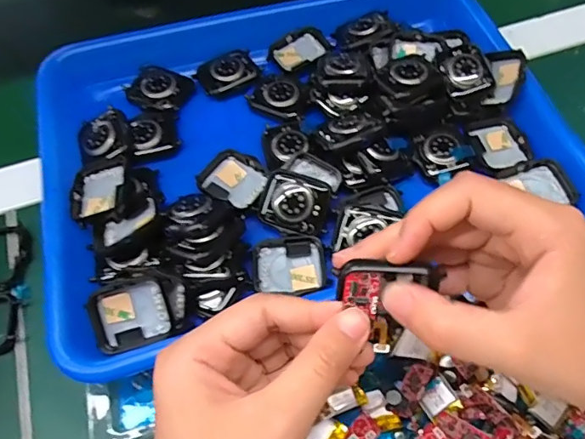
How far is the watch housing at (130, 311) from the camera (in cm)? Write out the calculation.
Edges: (92, 325), (167, 303)
Real size ~ 4.2 cm
Size in pixels = sqrt((167 - 92)**2 + (325 - 303)**2) = 78 px
Focal length ~ 500 px
Distance from the camera = focal length * real size / size in pixels = 500 * 4.2 / 78 = 26.9 cm
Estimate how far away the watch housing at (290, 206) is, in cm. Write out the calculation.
Edges: (260, 196), (327, 216)
Real size ~ 4.2 cm
Size in pixels = sqrt((327 - 260)**2 + (216 - 196)**2) = 70 px
Distance from the camera = focal length * real size / size in pixels = 500 * 4.2 / 70 = 30.0 cm
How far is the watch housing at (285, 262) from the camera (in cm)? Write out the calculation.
Edges: (252, 266), (326, 266)
Real size ~ 4.4 cm
Size in pixels = 326 - 252 = 74 px
Distance from the camera = focal length * real size / size in pixels = 500 * 4.4 / 74 = 29.7 cm
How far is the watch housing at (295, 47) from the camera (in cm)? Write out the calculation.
Edges: (276, 64), (322, 33)
Real size ~ 4.3 cm
Size in pixels = sqrt((322 - 276)**2 + (64 - 33)**2) = 55 px
Distance from the camera = focal length * real size / size in pixels = 500 * 4.3 / 55 = 39.1 cm
